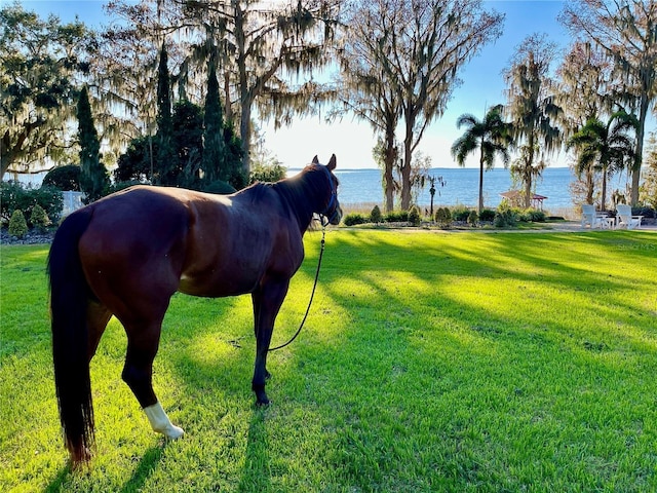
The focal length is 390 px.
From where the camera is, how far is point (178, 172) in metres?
13.5

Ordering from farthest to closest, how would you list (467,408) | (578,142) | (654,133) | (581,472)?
(654,133) → (578,142) → (467,408) → (581,472)

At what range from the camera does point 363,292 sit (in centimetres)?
492

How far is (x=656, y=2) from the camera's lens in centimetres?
1697

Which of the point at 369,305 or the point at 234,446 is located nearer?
the point at 234,446

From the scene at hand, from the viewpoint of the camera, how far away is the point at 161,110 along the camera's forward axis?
12.9 metres

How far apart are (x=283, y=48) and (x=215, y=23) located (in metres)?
2.65

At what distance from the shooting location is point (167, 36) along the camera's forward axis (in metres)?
15.4

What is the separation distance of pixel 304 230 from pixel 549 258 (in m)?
6.70

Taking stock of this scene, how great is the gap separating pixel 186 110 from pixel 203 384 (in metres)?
13.3

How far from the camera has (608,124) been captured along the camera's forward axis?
17.8 m

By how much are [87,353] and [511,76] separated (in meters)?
23.4

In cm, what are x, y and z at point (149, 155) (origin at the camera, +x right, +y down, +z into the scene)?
(-633, -321, 1372)

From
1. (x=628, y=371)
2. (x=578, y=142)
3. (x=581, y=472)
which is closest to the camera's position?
(x=581, y=472)

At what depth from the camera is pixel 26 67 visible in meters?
15.5

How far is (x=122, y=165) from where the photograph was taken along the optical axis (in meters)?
14.0

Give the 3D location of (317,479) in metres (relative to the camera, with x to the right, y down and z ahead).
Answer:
(-0.05, 1.00, 1.68)

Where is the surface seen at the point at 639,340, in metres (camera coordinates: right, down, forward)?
(2.63, 0.80, 3.29)

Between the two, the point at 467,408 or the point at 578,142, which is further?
the point at 578,142

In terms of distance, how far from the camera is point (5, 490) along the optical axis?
5.29 feet

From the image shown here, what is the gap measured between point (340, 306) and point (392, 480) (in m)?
2.68

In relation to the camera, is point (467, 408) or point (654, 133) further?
point (654, 133)

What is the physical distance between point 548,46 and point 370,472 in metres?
23.6
